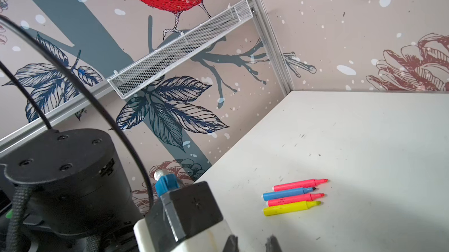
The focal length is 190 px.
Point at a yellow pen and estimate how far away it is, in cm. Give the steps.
Location: (299, 206)
Edge pixels: (263, 212), (321, 202)
Span in pixels = sqrt((321 - 263)**2 + (212 - 202)**2) = 59 px
Real span ~ 11.8 cm
Depth = focal length * real span / span in pixels = 190 * 11.8 / 59 = 38.0 cm
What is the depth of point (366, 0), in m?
0.48
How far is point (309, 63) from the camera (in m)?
0.71
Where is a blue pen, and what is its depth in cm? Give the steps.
Location: (272, 195)
Edge pixels: (263, 197), (315, 188)
Span in pixels = sqrt((315 - 263)**2 + (197 - 188)**2) = 53 px
Real span ~ 11.7 cm
Depth = focal length * real span / span in pixels = 190 * 11.7 / 53 = 41.9 cm
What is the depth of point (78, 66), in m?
0.49
